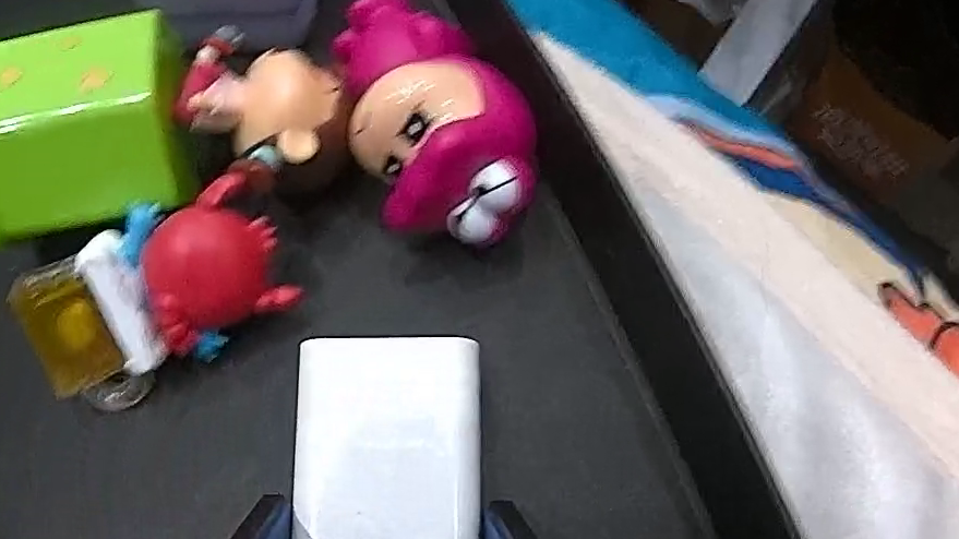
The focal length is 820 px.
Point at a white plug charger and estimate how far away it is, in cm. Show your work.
Position in the image: (388, 453)
Edge pixels: (293, 488), (482, 493)
Apparent span = √((482 − 293)² + (493 − 488)²) = 189 px
True span ≈ 3.2 cm
Distance from the camera = focal length × true span ÷ apparent span = 820 × 3.2 ÷ 189 = 13.9 cm
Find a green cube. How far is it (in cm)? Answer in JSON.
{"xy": [67, 136], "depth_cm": 15.3}
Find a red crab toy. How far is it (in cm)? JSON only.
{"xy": [208, 267], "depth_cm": 15.7}
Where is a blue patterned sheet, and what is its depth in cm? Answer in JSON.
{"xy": [912, 278], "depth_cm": 16.9}
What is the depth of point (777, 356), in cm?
15.7
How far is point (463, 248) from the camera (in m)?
0.180
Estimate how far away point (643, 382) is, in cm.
16.5
